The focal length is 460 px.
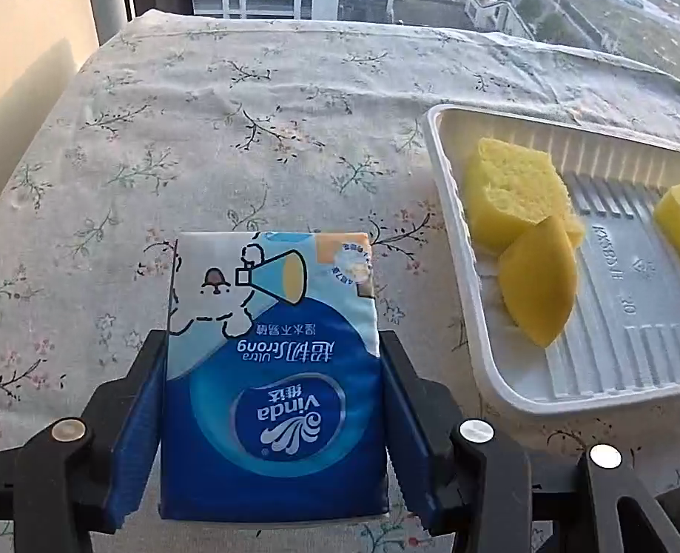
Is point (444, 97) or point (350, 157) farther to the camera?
point (444, 97)

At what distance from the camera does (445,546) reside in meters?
0.149

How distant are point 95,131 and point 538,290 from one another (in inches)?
11.11

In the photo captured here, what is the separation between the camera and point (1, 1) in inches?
10.38

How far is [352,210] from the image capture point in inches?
9.65

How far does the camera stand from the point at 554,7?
0.640 metres

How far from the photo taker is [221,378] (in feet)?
0.329

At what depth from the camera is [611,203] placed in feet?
0.909

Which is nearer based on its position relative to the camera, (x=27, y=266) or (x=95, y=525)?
(x=95, y=525)

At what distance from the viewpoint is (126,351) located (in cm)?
17.9

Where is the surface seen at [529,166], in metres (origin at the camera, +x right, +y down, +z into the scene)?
(0.112, -0.060, 0.244)

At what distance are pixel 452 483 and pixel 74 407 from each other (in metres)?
0.153

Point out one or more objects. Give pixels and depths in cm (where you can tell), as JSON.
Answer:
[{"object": "tissue pack", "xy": [272, 376], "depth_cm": 10.2}, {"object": "floral cloth", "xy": [200, 124], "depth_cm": 27.8}, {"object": "tray", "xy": [459, 169]}]

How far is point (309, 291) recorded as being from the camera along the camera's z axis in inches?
4.40

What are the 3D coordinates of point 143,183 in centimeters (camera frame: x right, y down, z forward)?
(-11.1, -5.2, 24.0)

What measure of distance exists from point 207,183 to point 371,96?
14.2cm

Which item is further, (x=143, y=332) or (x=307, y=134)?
(x=307, y=134)

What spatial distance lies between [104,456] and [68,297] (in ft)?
0.487
